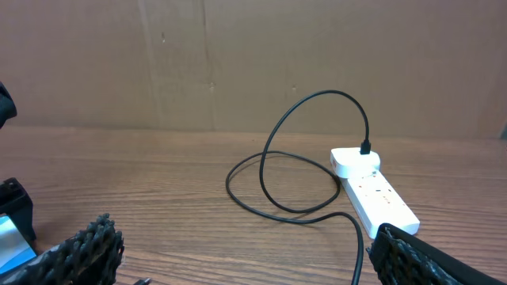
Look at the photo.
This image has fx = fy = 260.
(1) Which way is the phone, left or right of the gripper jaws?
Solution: Left.
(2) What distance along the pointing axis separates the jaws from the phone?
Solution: 13.6 centimeters.
